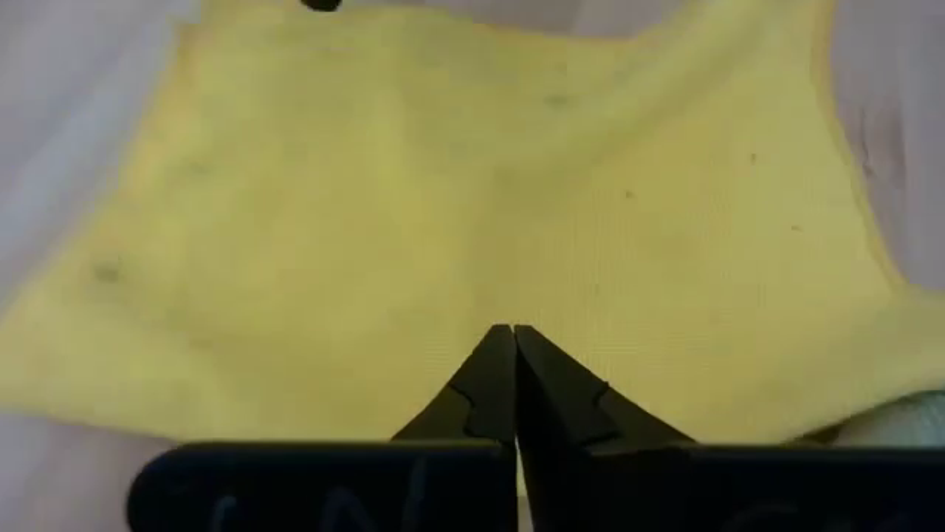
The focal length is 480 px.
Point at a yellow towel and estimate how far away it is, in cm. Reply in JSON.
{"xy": [415, 176], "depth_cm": 19.1}
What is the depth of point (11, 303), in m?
0.17
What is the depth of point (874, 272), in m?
0.17
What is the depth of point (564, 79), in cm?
21.4
